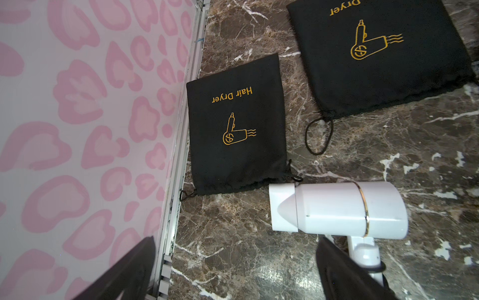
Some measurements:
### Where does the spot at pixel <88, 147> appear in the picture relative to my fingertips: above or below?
above

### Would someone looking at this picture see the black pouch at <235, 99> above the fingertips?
yes

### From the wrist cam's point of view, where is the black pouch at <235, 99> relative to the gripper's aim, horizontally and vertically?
0.1 in right, 0.6 in up

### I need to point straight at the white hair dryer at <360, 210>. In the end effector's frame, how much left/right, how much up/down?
6.0 in right, 2.6 in down

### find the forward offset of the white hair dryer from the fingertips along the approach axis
~3.4 in

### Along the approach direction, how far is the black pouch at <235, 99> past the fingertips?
~11.8 in

